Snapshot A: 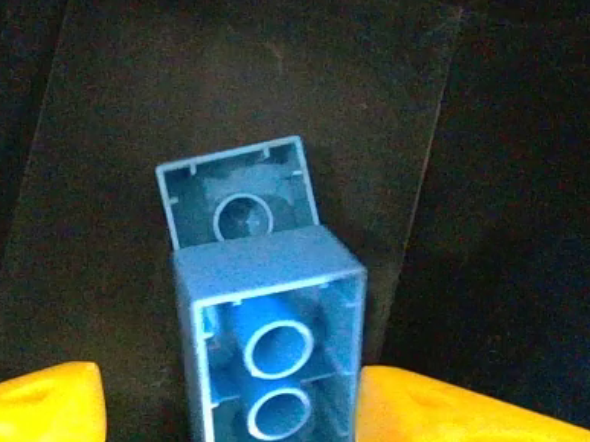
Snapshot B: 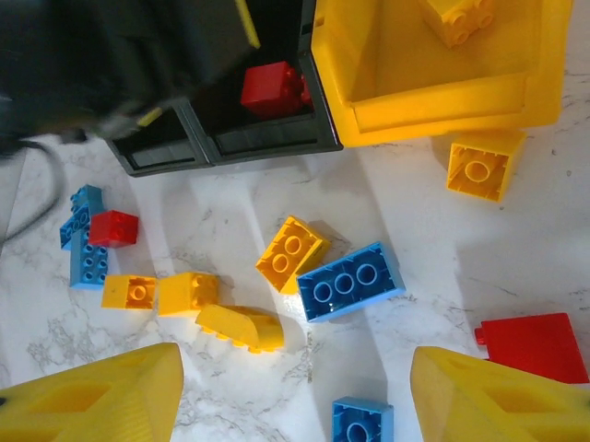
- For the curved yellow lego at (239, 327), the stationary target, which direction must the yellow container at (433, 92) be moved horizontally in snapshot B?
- left
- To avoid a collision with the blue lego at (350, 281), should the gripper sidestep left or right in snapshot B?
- left
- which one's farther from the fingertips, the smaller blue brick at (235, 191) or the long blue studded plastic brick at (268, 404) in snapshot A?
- the smaller blue brick
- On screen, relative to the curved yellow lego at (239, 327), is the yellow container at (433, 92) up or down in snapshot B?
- up
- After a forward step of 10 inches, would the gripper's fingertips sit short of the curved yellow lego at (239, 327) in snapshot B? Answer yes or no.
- no
